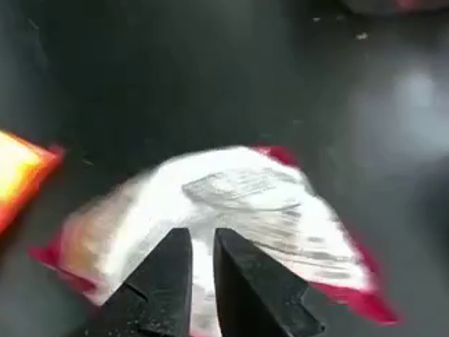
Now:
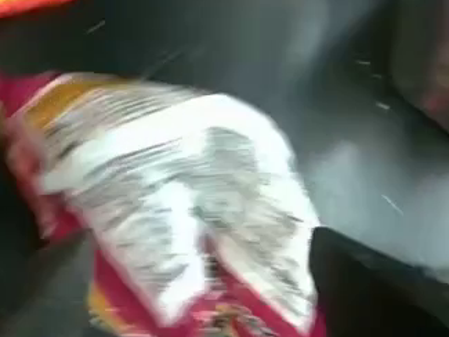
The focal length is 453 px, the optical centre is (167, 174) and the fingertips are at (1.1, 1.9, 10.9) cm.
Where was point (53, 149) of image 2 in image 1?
[93, 275]
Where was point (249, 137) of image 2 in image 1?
[217, 172]
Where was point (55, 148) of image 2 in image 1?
[94, 273]
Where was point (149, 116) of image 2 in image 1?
[130, 213]
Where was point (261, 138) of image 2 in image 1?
[232, 164]
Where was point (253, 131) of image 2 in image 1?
[222, 168]
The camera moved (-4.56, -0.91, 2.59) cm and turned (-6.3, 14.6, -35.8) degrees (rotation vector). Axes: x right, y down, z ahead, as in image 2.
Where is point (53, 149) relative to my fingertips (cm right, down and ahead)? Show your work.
In image 1: (93, 275)
Lens distortion: small
With the camera's turn undone = (93, 275) rotated by (6.3, -14.6, 35.8) degrees = (-59, 130)
Parallax in x = -59 - 53 = -112 px
Pixels from centre = -59 - 167 = -226 px
Depth = (focal length * move right - pixels from centre * move ahead) / parallax = (453 * (-4.56) - (-226) * 2.59) / (-112) = (-2065.68 - (-585.34)) / (-112) = -1480.34 / (-112) = 13.2 cm
Right of the camera = (x - centre x) * depth / focal length = (53 - 167) * 13.2 / 453 = -3.3 cm
Down from the camera = (y - centre y) * depth / focal length = (149 - 174) * 13.2 / 453 = -0.7 cm
Offset = (right, down, depth) - fingertips = (-3.3, -0.7, 13.2) - (1.1, 1.9, 10.9) = (-4.4, -2.6, 2.3) cm
Between the fingers? no
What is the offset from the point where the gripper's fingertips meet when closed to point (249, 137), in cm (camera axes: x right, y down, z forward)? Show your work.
In image 1: (217, 172)
Lens distortion: small
With the camera's turn undone = (217, 172) rotated by (6.3, -14.6, 35.8) degrees = (115, 119)
Parallax in x = 115 - 249 = -134 px
Pixels from centre = 115 - 167 = -52 px
Depth = (focal length * move right - pixels from centre * move ahead) / parallax = (453 * (-4.56) - (-52) * 2.59) / (-134) = (-2065.68 - (-134.68)) / (-134) = -1931 / (-134) = 14.4 cm
Right of the camera = (x - centre x) * depth / focal length = (249 - 167) * 14.4 / 453 = 2.6 cm
Down from the camera = (y - centre y) * depth / focal length = (137 - 174) * 14.4 / 453 = -1.2 cm
Offset = (right, down, depth) - fingertips = (2.6, -1.2, 14.4) - (1.1, 1.9, 10.9) = (1.5, -3.1, 3.5) cm
Between the fingers? no
